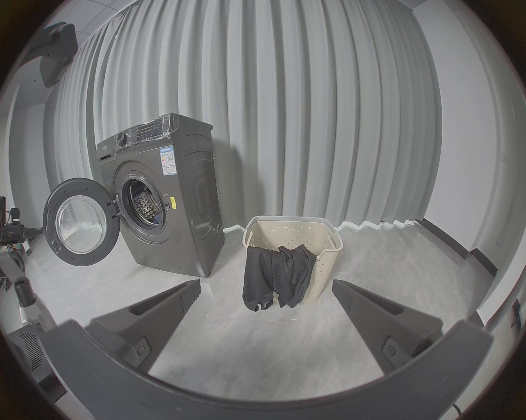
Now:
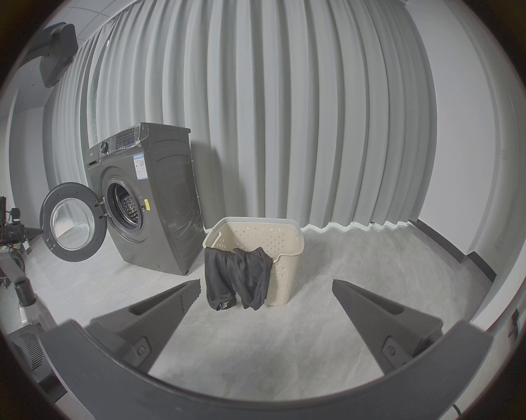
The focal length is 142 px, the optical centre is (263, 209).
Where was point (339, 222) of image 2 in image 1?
[353, 221]
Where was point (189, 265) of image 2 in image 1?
[211, 266]
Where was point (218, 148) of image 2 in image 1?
[239, 146]
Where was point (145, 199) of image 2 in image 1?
[172, 197]
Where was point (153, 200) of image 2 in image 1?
[181, 197]
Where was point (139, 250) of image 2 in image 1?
[156, 252]
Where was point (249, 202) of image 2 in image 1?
[268, 202]
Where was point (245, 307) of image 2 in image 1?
[281, 305]
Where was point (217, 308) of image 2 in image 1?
[255, 309]
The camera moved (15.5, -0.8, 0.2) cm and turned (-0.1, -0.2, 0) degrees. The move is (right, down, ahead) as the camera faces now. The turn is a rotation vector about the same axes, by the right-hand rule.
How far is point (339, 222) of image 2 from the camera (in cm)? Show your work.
In image 1: (353, 221)
Lens distortion: too large to triangulate
Estimated depth ≈ 121.0 cm
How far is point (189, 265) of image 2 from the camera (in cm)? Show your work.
In image 1: (211, 266)
Lens distortion: too large to triangulate
Estimated depth ≈ 81.2 cm
